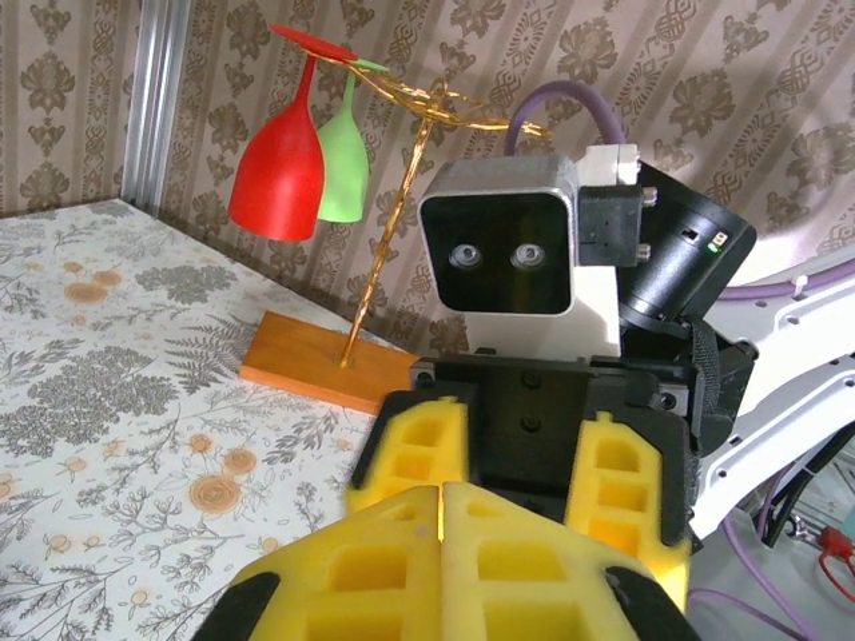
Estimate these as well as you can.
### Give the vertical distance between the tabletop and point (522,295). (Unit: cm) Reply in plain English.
Its height is 31.9 cm.

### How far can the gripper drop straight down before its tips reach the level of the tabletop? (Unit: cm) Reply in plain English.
The tips are 30.3 cm up.

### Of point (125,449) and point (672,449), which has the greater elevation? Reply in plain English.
Point (672,449) is higher.

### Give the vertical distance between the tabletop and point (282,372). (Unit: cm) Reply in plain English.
Its height is 1.7 cm.

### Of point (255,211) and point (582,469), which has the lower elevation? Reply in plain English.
It's point (255,211).

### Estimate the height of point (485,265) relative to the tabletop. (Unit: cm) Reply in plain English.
Its height is 32.4 cm.

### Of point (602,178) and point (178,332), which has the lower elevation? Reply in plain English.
It's point (178,332).

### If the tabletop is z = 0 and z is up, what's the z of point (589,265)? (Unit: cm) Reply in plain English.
It's 33.5 cm up.

